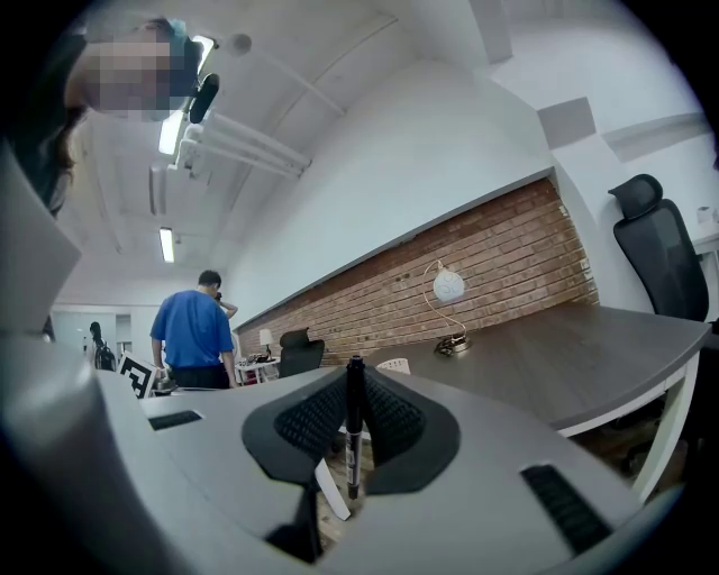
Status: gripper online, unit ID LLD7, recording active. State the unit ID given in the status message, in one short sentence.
The unit ID is LLD7.
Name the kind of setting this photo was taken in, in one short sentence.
It is an indoor office-like room with desks and chairs.
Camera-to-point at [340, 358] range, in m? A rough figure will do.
around 1.5 m
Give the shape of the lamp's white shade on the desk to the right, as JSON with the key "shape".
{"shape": "round"}
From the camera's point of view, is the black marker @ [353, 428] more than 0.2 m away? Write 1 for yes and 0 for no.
0
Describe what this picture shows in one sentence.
A gripper holds a black marker upright in an office-like room with desks, a lamp, black chairs, a part-brick wall and a few people, one of them in a blue shirt with their back turned.
